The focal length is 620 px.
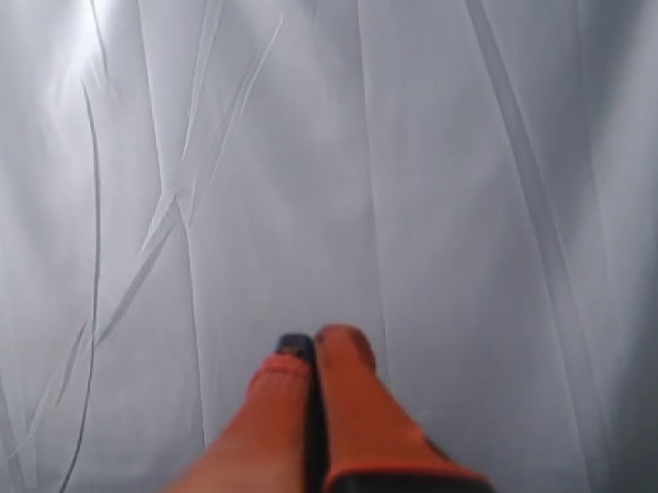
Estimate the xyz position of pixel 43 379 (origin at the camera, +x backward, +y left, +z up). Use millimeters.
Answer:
(-843, 382, -178)

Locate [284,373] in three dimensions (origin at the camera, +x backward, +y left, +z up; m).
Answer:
(-0.099, 0.007, -0.020)

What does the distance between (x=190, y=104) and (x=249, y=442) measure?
2.448ft

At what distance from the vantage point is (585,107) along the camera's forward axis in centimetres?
71.4

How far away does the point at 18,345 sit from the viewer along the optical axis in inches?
33.26

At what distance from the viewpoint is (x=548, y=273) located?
0.738 meters

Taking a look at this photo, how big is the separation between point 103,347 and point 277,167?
13.12 inches

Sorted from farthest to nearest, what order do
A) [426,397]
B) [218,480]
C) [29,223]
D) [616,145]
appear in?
1. [29,223]
2. [426,397]
3. [616,145]
4. [218,480]

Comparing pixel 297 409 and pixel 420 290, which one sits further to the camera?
pixel 420 290

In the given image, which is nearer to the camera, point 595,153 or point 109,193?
point 595,153

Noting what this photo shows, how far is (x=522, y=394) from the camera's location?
752 millimetres

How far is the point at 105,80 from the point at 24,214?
0.693 ft

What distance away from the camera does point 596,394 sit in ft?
2.434

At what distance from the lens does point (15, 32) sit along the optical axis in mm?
798

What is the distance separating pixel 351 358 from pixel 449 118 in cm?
66.7

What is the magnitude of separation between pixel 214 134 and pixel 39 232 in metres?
0.274

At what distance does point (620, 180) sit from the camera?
2.356 feet

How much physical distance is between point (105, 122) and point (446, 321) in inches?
19.63

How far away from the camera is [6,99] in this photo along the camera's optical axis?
811mm

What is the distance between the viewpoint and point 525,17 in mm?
712

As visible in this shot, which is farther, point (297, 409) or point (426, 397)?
point (426, 397)

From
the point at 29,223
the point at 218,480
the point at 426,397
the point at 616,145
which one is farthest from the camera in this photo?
the point at 29,223

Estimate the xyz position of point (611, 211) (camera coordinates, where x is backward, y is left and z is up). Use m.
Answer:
(-0.723, -0.320, 0.041)
